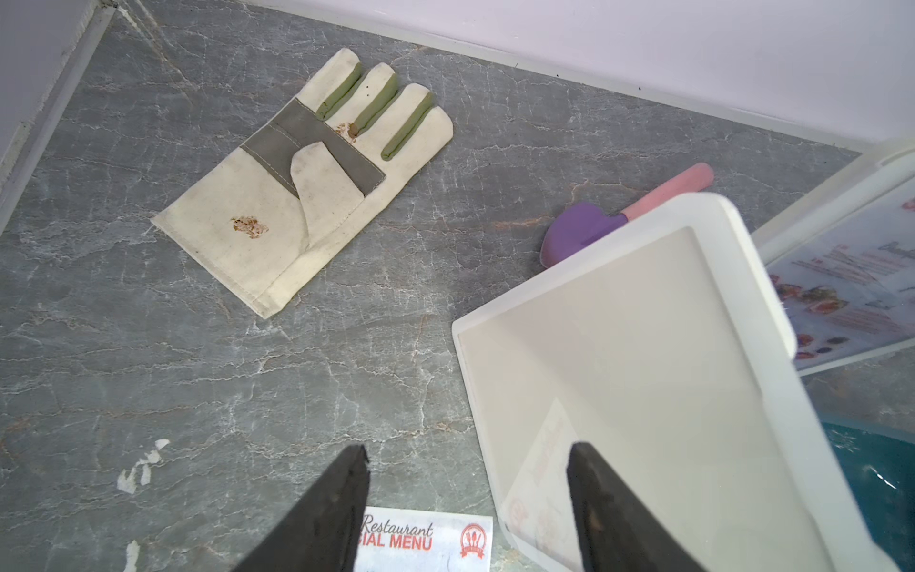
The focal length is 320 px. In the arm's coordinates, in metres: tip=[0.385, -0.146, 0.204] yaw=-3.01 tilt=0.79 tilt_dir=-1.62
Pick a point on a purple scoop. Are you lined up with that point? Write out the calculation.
Purple scoop: at (583, 225)
Where the gripper would land if lowered vertically: (421, 414)
Error right in the picture ≈ 0.159 m
Error up in the picture ≈ 0.169 m
Picture right, in the arm's axes = (cos(yaw), sin(yaw)) = (cos(-3.01), sin(-3.01)) = (-0.991, -0.131)
Picture up, in the arm's axes = (-sin(yaw), cos(yaw)) = (0.131, -0.991)
Move = error right × picture right + error up × picture up = 0.159 × (-0.991, -0.131) + 0.169 × (0.131, -0.991) = (-0.135, -0.188) m
New position = tip + move = (0.385, -0.146) + (-0.135, -0.188) = (0.250, -0.334) m
Distance to move = √((-0.135)² + (-0.188)²) = 0.231 m
Lined up (within 0.02 m)? 0.231 ≥ 0.02, so no
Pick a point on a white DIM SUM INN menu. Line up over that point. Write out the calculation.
White DIM SUM INN menu: at (827, 302)
Where the gripper would land if lowered vertically: (421, 414)
Error right in the picture ≈ 0.251 m
Error up in the picture ≈ 0.068 m
Picture right, in the arm's axes = (cos(yaw), sin(yaw)) = (cos(-3.01), sin(-3.01)) = (-0.991, -0.131)
Picture up, in the arm's axes = (-sin(yaw), cos(yaw)) = (0.131, -0.991)
Move = error right × picture right + error up × picture up = 0.251 × (-0.991, -0.131) + 0.068 × (0.131, -0.991) = (-0.240, -0.100) m
New position = tip + move = (0.385, -0.146) + (-0.240, -0.100) = (0.145, -0.246) m
Distance to move = √((-0.240)² + (-0.100)²) = 0.260 m
Lined up before moving (within 0.02 m)? 0.260 ≥ 0.02, so no
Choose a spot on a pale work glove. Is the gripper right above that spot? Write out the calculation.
Pale work glove: at (268, 217)
Where the gripper would land if lowered vertically: (421, 414)
Error right in the picture ≈ -0.143 m
Error up in the picture ≈ 0.157 m
Picture right, in the arm's axes = (cos(yaw), sin(yaw)) = (cos(-3.01), sin(-3.01)) = (-0.991, -0.131)
Picture up, in the arm's axes = (-sin(yaw), cos(yaw)) = (0.131, -0.991)
Move = error right × picture right + error up × picture up = -0.143 × (-0.991, -0.131) + 0.157 × (0.131, -0.991) = (0.162, -0.137) m
New position = tip + move = (0.385, -0.146) + (0.162, -0.137) = (0.547, -0.283) m
Distance to move = √(0.162² + (-0.137)²) = 0.212 m
Lined up (within 0.02 m)? 0.212 ≥ 0.02, so no
